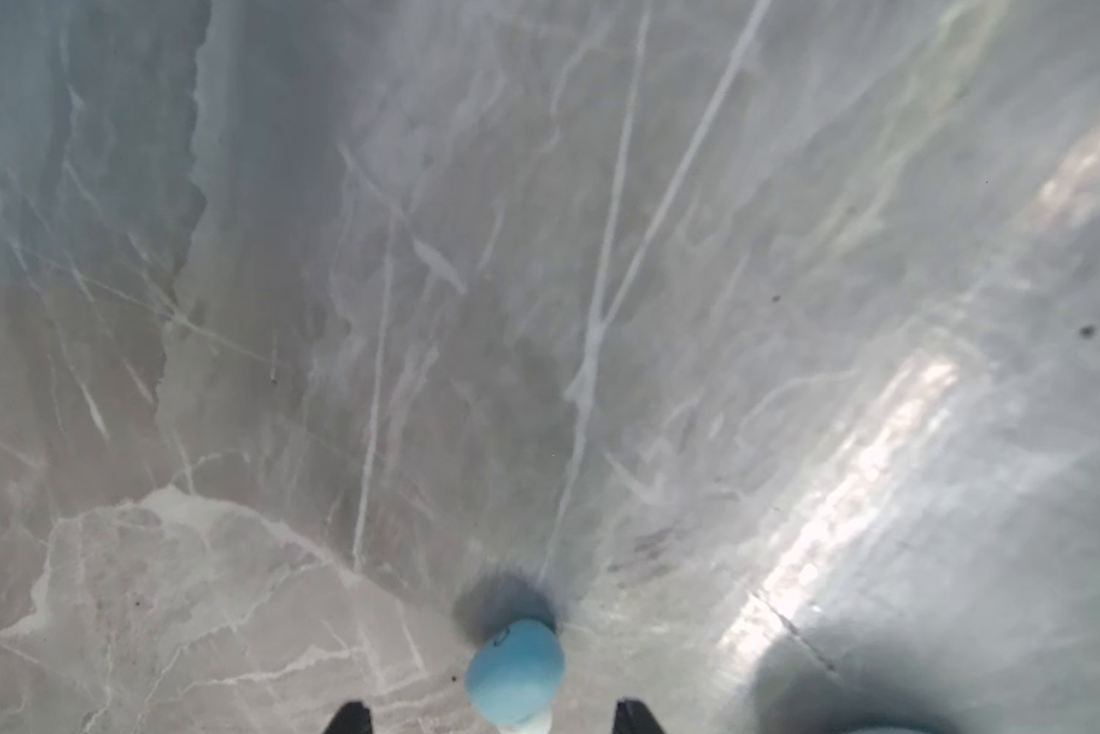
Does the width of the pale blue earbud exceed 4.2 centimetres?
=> no
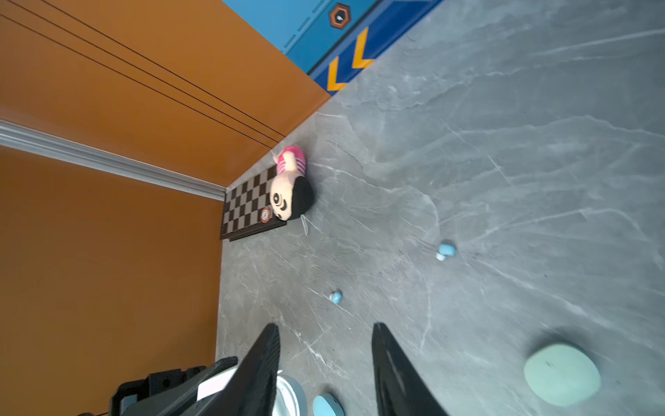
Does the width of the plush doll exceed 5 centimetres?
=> yes
